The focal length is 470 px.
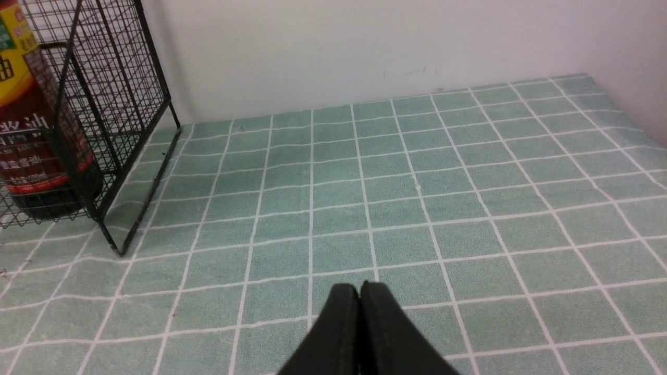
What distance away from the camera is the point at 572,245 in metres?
0.343

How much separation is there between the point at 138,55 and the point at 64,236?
21.1 cm

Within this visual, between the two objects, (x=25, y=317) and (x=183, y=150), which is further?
(x=183, y=150)

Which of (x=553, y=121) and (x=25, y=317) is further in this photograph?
(x=553, y=121)

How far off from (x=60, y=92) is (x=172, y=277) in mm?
154

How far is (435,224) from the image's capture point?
1.243ft

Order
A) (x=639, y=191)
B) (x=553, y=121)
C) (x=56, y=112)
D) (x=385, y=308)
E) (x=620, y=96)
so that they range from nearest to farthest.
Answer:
(x=385, y=308), (x=56, y=112), (x=639, y=191), (x=553, y=121), (x=620, y=96)

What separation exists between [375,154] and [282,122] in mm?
142

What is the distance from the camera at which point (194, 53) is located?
538 mm

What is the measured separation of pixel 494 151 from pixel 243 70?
0.298 metres

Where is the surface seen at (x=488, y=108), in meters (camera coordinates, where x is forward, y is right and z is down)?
(0.526, 0.161, -0.097)

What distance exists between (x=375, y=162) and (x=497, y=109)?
6.34 inches

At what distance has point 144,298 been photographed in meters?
0.354

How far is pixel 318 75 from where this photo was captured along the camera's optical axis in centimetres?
56.1

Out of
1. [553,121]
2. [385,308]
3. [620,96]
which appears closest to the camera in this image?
[385,308]

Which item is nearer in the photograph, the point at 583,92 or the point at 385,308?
the point at 385,308

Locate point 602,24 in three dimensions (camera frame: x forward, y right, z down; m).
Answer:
(0.539, 0.294, -0.196)

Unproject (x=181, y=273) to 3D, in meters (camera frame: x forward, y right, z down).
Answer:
(0.371, -0.127, 0.061)

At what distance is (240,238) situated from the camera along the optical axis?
0.397 metres

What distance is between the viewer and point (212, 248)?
39.1cm

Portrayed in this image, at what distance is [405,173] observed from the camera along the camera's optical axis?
443 millimetres

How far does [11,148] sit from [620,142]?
51.3 cm

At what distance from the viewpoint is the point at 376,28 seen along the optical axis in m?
0.531
